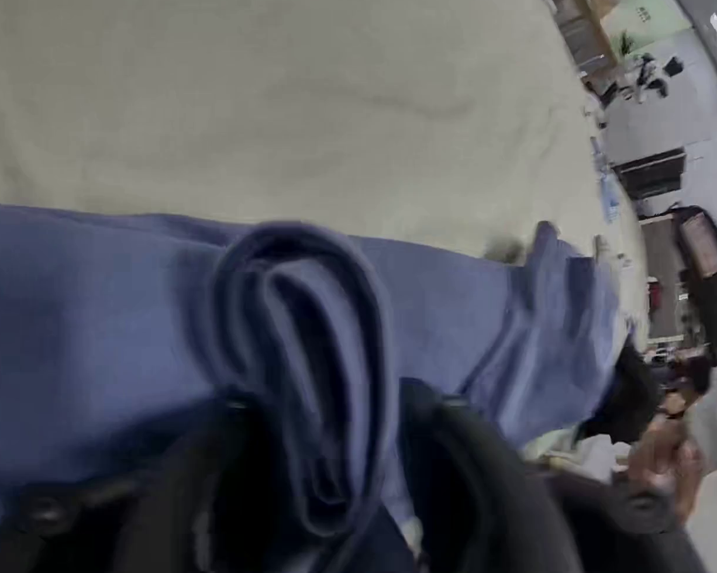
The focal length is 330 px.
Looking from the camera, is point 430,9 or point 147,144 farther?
point 430,9

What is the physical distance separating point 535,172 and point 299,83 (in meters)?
0.256

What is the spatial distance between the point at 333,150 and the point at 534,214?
0.218m

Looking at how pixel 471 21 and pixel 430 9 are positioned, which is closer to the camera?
pixel 430 9

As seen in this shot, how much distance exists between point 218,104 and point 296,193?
0.045 meters

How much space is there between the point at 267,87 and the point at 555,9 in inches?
189.72

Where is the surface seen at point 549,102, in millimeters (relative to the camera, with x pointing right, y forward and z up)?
(273, 366, 244)

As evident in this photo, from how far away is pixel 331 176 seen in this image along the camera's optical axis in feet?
0.426

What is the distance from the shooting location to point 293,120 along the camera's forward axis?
11.9 centimetres

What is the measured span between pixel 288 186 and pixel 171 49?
0.071 m

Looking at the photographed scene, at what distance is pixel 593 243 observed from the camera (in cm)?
44.6

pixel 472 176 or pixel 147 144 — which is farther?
pixel 472 176

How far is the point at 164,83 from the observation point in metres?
0.086

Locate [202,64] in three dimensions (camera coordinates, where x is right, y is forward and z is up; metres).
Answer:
(-0.058, 0.094, 0.081)

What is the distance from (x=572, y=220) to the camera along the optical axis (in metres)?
0.357

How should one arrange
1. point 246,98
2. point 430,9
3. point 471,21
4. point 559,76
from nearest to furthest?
point 246,98 < point 430,9 < point 471,21 < point 559,76

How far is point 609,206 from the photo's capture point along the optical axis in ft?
1.894

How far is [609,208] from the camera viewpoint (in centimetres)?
58.0

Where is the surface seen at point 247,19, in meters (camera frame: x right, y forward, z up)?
(-0.047, 0.105, 0.113)

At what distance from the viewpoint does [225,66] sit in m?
0.100

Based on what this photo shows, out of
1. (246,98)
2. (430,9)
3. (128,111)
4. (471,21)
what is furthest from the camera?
(471,21)

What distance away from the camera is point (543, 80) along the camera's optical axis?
0.369m

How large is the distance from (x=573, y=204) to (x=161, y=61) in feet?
1.486
